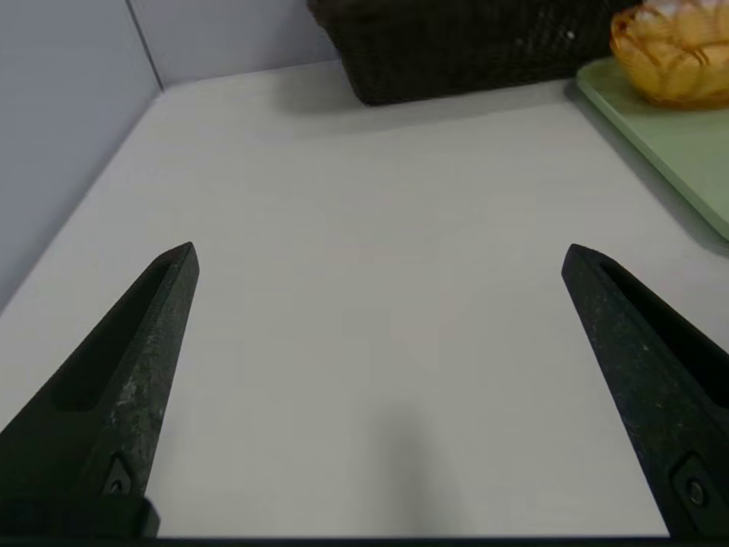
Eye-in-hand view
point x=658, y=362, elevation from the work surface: 0.12 m
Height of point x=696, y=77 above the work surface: 0.03 m
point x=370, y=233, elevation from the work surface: 0.00 m
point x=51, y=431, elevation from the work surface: 0.14 m
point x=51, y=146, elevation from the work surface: 0.05 m
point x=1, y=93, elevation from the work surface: 0.10 m
